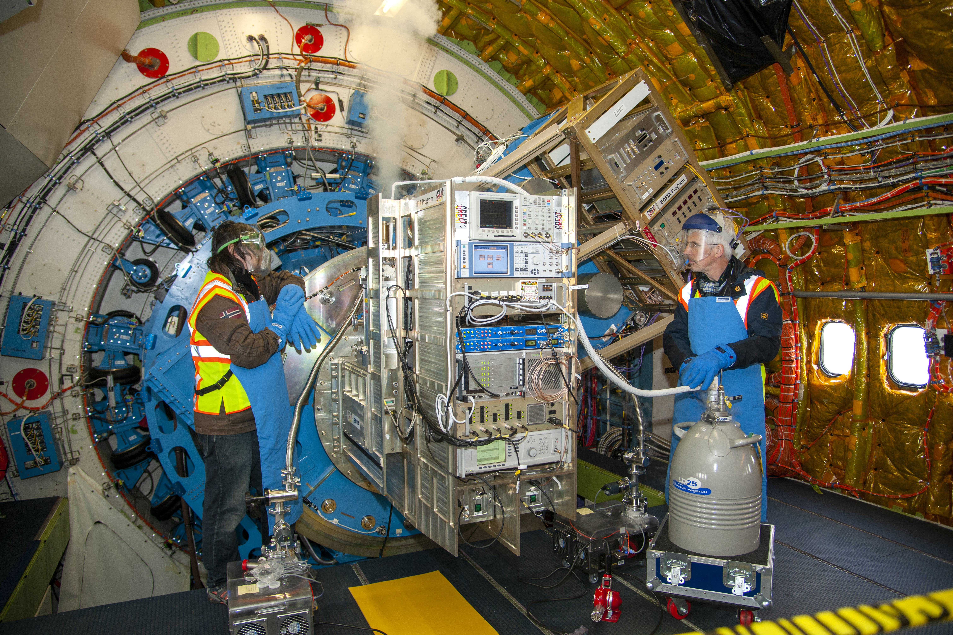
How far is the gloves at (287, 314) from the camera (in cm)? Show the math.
Opposite edges: (298, 285), (276, 334)
Physical span ≈ 22.8 cm
Span in pixels = √((298 - 276)² + (334 - 285)²) = 54 px
Focal length ≈ 640 px
Depth = focal length · physical span / span in pixels = 640 · 22.8 / 54 = 270.2 cm
